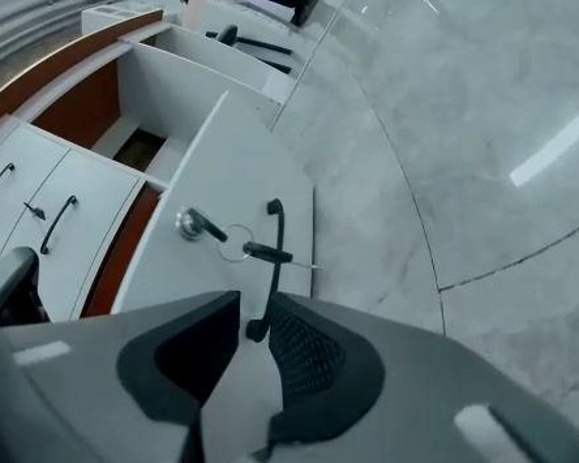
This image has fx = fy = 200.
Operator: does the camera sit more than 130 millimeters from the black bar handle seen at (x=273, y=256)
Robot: No
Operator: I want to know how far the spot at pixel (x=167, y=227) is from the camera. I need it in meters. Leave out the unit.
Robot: 0.093
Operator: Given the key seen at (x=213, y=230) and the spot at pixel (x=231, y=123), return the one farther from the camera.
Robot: spot at pixel (x=231, y=123)
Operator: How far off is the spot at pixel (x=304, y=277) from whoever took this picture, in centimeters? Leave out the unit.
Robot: 21.1
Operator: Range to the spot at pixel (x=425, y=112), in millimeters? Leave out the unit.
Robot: 146
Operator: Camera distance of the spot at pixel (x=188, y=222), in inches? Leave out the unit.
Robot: 4.0
